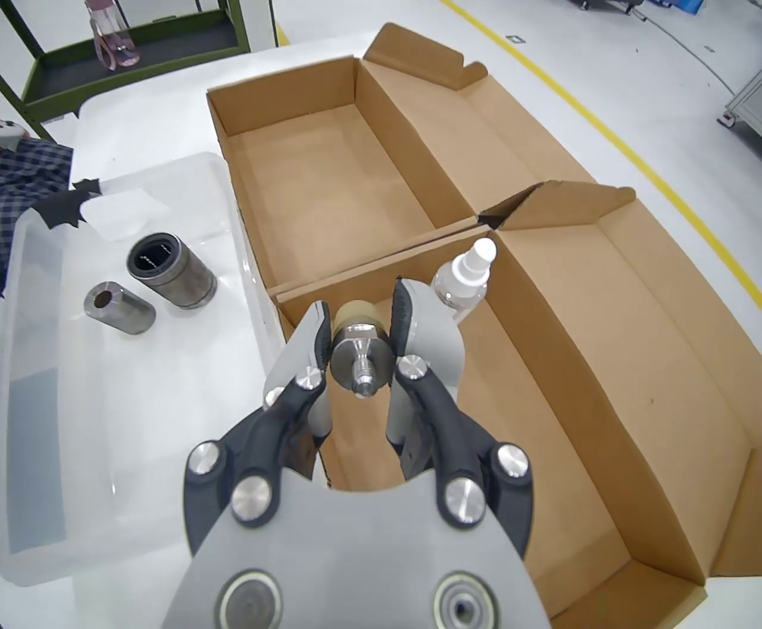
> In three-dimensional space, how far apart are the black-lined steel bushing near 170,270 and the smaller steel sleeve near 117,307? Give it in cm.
6.7 cm
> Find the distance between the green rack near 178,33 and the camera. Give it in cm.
86.1 cm
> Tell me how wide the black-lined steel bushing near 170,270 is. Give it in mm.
51 mm
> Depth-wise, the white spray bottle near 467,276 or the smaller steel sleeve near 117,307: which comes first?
the white spray bottle
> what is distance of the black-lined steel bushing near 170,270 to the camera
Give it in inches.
9.7 in
